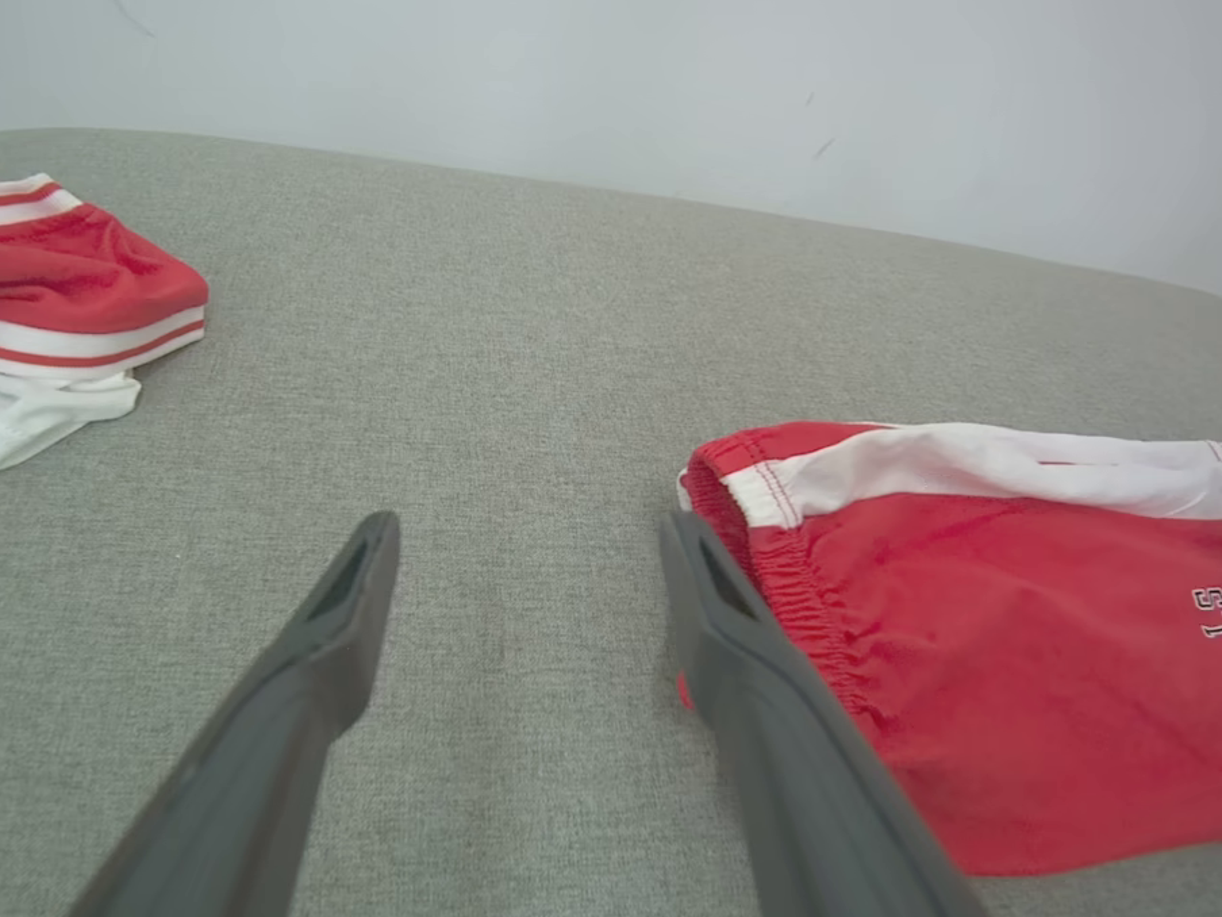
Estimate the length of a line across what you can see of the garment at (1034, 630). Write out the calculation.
Physical size ≈ 14.6 cm
Edges: (1034, 433), (1034, 873)
Apparent size = 873 - 433 = 440 px
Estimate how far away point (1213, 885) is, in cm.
19.5
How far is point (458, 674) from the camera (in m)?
0.193
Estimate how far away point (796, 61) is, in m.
0.527
